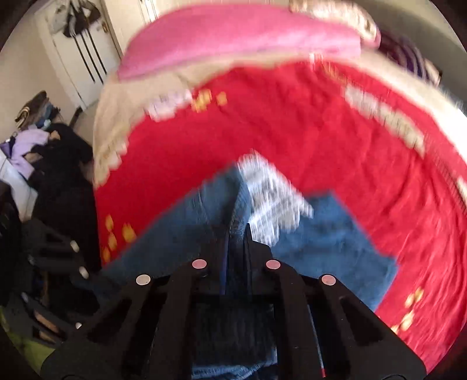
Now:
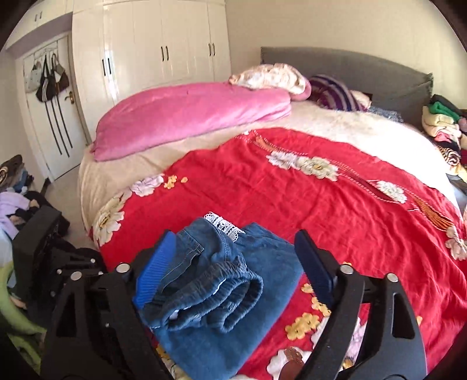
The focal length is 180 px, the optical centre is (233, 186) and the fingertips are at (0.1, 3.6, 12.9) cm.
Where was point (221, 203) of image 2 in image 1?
[274, 137]
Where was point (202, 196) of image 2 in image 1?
[246, 124]
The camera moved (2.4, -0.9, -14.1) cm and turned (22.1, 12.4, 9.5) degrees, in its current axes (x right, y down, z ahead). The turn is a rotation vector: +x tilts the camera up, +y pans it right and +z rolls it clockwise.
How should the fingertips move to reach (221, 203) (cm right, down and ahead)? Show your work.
In image 1: (274, 137)
Lens distortion: too large to triangulate
Depth by eye ≈ 36.4 cm
Right of the camera = (x − centre x) × depth / focal length = (221 − 233) × 36.4 / 180 = -2.4 cm
Down from the camera = (y − centre y) × depth / focal length = (203 − 186) × 36.4 / 180 = 3.4 cm
Offset = (right, down, depth) − fingertips = (-2.4, 3.4, 36.4) − (0.1, 3.6, 12.9) = (-2.5, -0.2, 23.5) cm
Between the fingers? no
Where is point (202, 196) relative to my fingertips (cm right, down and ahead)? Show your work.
In image 1: (246, 124)
Lens distortion: small
Without the rotation = (246, 124) rotated by (-22.1, -12.4, -9.5) degrees = (203, 197)
Disparity in x = 203 − 202 = 1 px, too small to triangulate
Depth by eye ≈ 38.8 cm
Right of the camera = (x − centre x) × depth / focal length = (202 − 233) × 38.8 / 180 = -6.7 cm
Down from the camera = (y − centre y) × depth / focal length = (196 − 186) × 38.8 / 180 = 2.2 cm
Offset = (right, down, depth) − fingertips = (-6.7, 2.2, 38.8) − (0.1, 3.6, 12.9) = (-6.8, -1.4, 25.9) cm
Between the fingers? no
